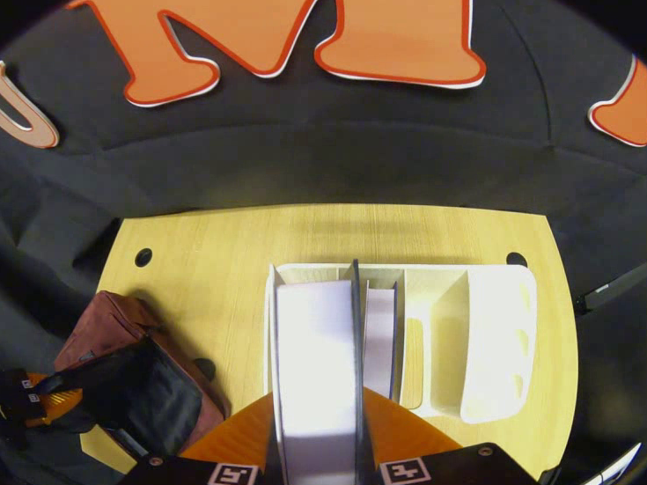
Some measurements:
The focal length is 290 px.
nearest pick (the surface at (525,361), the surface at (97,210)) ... The surface at (525,361)
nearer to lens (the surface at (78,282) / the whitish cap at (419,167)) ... No whitish cap in view
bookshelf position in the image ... (484,336)
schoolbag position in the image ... (119,345)
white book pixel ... (315,389)
